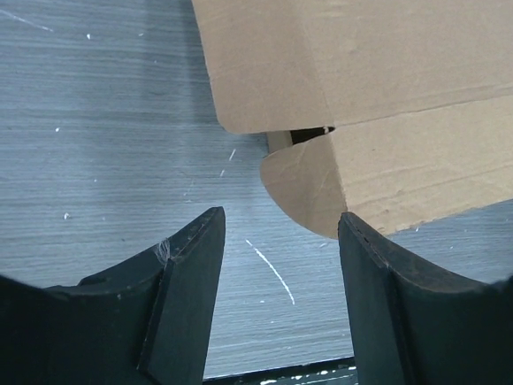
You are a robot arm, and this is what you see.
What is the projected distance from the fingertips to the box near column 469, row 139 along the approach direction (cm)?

The box near column 469, row 139: 6.3cm.

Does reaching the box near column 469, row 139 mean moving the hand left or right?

Right.

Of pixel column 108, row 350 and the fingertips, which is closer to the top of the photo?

The fingertips are closer to the top edge than pixel column 108, row 350.

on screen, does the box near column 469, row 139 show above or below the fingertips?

In the photo, the box near column 469, row 139 is above the fingertips.

